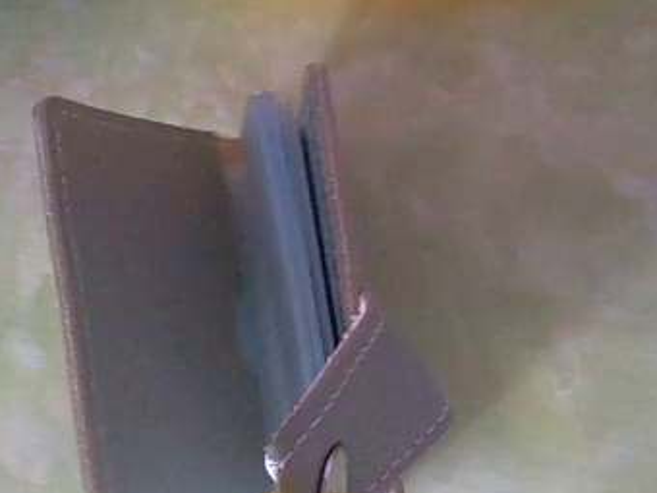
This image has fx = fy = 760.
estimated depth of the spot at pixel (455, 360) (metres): 0.191
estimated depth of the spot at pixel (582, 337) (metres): 0.181
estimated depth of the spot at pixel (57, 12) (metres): 0.235
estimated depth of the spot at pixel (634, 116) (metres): 0.178
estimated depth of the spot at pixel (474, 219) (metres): 0.190
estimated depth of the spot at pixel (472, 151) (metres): 0.190
